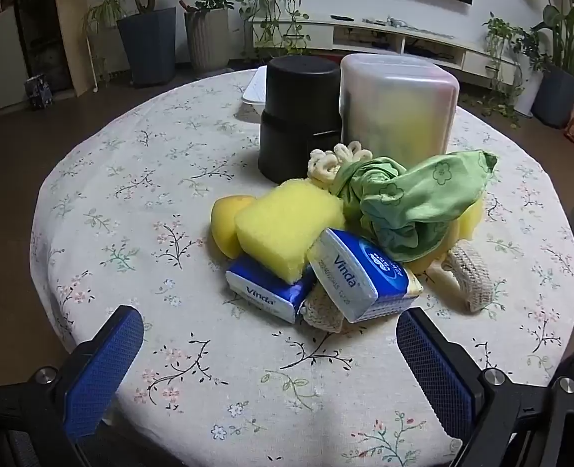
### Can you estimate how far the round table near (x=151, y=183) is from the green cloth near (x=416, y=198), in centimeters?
25.8 centimeters

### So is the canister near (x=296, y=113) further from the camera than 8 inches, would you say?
Yes

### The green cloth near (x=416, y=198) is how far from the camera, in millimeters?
167 millimeters

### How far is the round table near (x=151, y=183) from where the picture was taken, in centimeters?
30.1 centimeters

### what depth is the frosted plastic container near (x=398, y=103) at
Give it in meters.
0.233 meters

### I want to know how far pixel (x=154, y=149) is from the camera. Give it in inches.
13.6 inches

